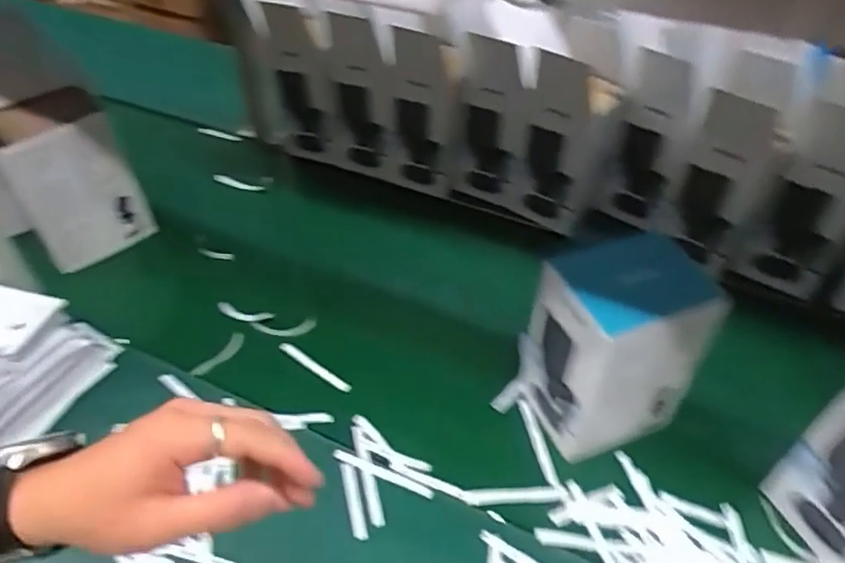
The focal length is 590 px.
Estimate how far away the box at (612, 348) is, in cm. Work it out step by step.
Edges: (620, 238), (620, 447)
Physical size ≈ 24.1 cm
Size in pixels = 447 − 238 = 209 px
Depth = focal length × physical size ÷ size in pixels = 590 × 24.1 ÷ 209 = 68.0 cm
